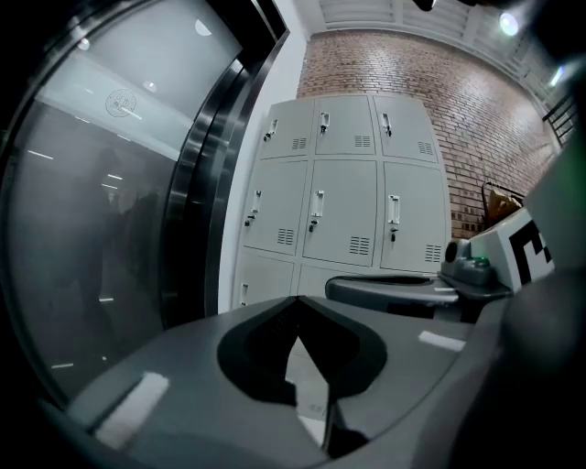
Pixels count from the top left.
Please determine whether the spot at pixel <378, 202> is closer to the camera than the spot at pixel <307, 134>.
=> Yes.
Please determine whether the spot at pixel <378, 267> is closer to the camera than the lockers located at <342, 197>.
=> Yes.
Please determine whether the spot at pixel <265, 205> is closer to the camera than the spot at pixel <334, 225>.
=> No.
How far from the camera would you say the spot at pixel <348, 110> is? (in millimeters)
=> 530 mm.
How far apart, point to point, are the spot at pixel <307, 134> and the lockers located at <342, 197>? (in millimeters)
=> 374 mm.
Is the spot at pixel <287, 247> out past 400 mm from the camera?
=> Yes.
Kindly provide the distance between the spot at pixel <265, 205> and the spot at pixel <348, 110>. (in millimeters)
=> 639 mm.
